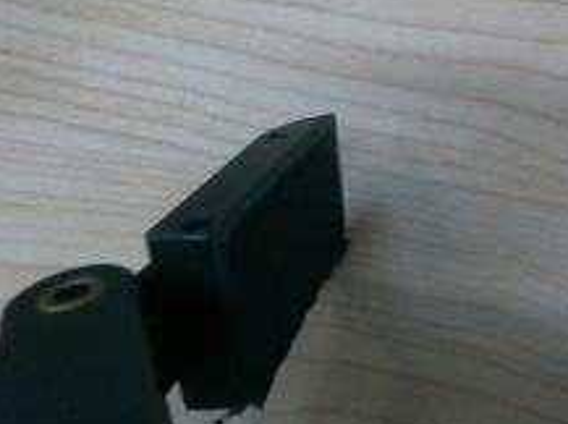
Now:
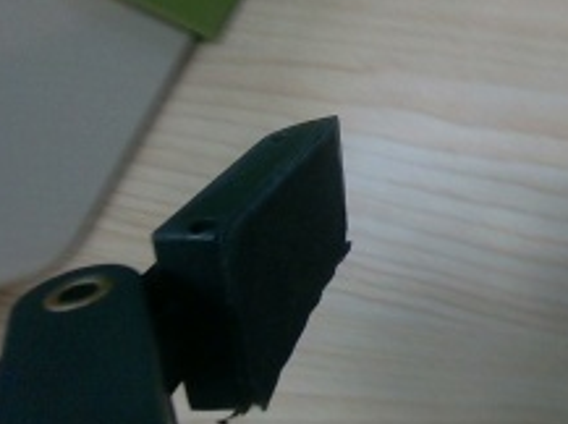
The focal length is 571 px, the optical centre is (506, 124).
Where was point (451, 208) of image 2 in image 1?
[230, 9]
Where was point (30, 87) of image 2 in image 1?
out of view
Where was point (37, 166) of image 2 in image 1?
out of view
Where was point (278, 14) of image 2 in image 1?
out of view
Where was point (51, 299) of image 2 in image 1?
on the gripper
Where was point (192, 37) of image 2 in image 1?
out of view
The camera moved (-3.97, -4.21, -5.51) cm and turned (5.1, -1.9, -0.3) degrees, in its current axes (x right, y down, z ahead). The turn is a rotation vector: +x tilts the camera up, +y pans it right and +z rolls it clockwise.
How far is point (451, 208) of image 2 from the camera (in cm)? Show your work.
In image 1: (230, 9)
Lens distortion: small
With the camera's turn undone = (230, 9) rotated by (-5.1, 1.9, 0.3) degrees = (257, 61)
Disparity in x = 257 - 451 = -194 px
Pixels from centre = 257 - 506 = -249 px
Depth = (focal length * move right - pixels from centre * move ahead) / disparity = (571 * (-3.97) - (-249) * (-5.51)) / (-194) = (-2266.87 - 1371.99) / (-194) = -3638.86 / (-194) = 18.8 cm
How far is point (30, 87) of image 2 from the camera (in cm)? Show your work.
In image 1: out of view, so can't triangulate
Depth ≈ 15.8 cm
